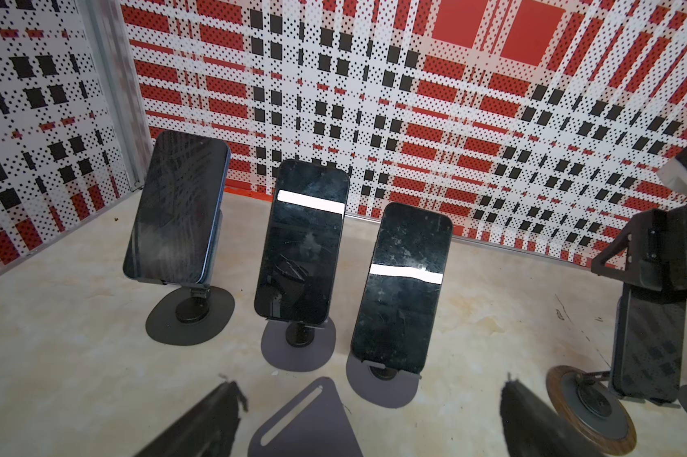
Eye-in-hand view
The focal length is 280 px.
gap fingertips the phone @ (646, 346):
339 millimetres
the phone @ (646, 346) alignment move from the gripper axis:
right by 282 millimetres; down by 126 millimetres
